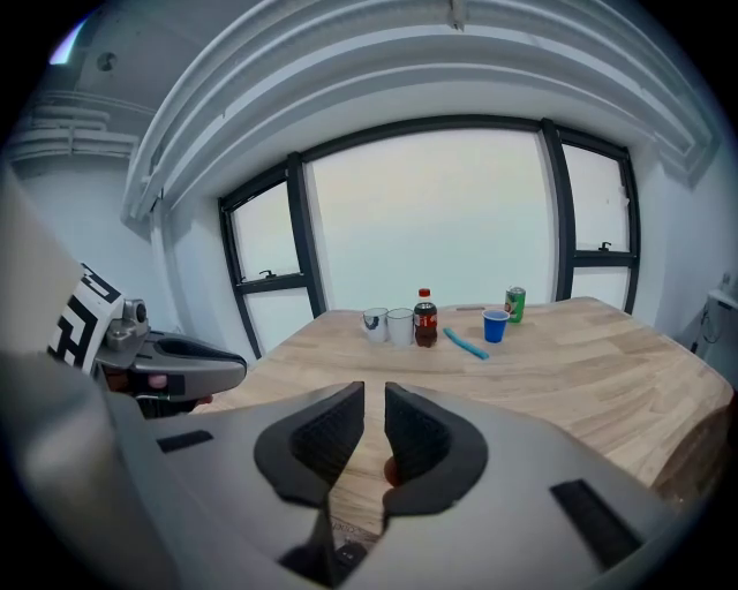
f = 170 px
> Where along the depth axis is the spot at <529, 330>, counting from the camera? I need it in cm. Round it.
~42 centimetres
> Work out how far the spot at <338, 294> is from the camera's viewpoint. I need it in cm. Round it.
~123 centimetres
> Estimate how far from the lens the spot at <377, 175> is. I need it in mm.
~932 millimetres
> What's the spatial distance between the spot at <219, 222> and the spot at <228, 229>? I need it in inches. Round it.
~5 inches
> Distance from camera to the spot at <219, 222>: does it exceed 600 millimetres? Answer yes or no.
Yes
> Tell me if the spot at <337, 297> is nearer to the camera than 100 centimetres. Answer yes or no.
No
